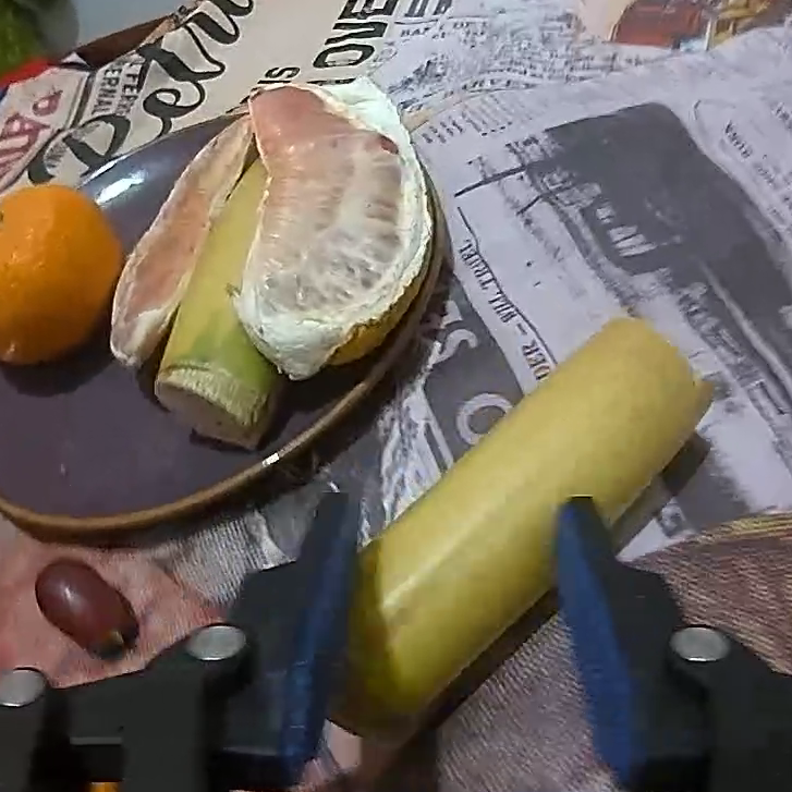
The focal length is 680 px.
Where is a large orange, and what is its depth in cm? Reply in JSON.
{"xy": [37, 268], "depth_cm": 18.6}
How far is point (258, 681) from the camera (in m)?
0.07
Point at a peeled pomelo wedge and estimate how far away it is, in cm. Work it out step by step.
Position in the image: (346, 223)
Edge pixels: (259, 225), (431, 236)
Size in pixels = sqrt((431 - 259)^2 + (236 - 225)^2) = 172 px
Actual size ≈ 4.9 cm
Distance = focal length * actual size / size in pixels = 680 * 4.9 / 172 = 19.4 cm
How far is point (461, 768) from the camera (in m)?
0.12
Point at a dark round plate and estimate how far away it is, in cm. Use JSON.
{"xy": [74, 450], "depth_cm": 18.9}
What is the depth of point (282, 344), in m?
0.16
